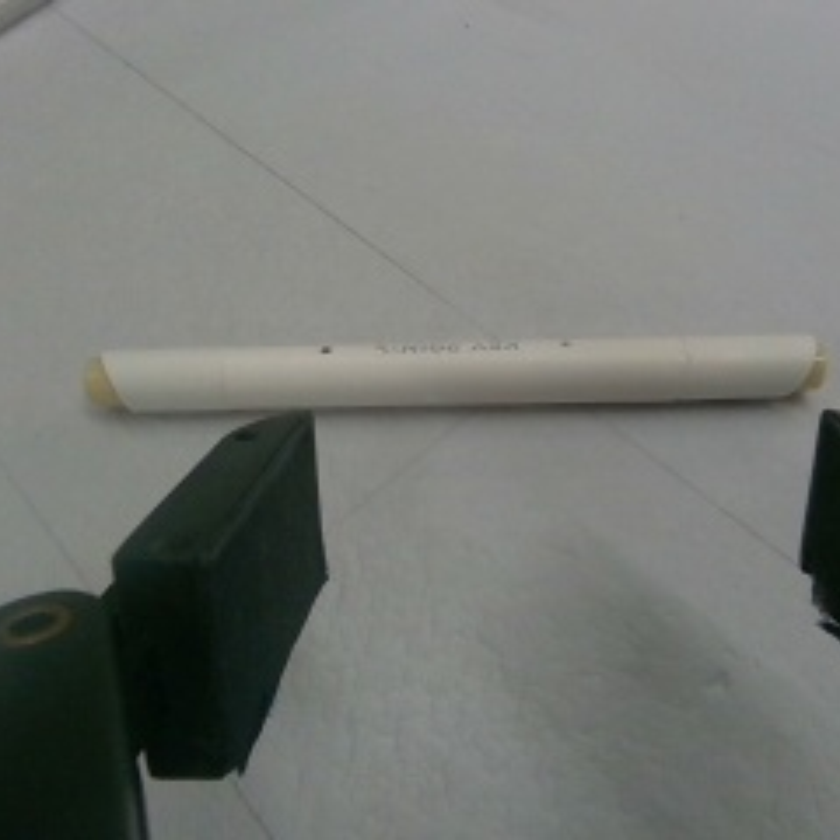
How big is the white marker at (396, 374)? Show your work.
Actual size ≈ 14.9 cm
Opposite edges: (85, 381), (823, 365)
Apparent size = √((823 − 85)² + (381 − 365)²) = 738 px
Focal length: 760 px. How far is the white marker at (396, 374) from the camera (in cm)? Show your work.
Distance = focal length × actual size / apparent size = 760 × 14.9 / 738 = 15.3 cm
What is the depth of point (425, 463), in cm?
15.2
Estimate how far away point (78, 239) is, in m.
0.191
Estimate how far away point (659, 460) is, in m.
0.152
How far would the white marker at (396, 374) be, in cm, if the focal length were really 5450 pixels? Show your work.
Distance = focal length × actual size / apparent size = 5450 × 14.9 / 738 = 110.0 cm
